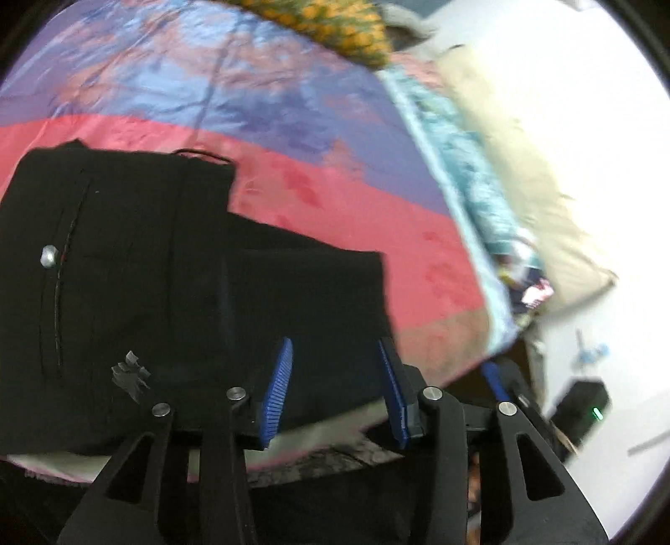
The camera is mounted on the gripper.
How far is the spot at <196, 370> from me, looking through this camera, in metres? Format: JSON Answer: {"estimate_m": 0.157}
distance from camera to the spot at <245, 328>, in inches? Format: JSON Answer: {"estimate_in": 7.6}
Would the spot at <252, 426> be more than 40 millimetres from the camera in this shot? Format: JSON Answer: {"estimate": true}
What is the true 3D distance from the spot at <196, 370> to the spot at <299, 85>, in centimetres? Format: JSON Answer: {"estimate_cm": 53.6}
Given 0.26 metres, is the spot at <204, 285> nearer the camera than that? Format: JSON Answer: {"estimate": true}
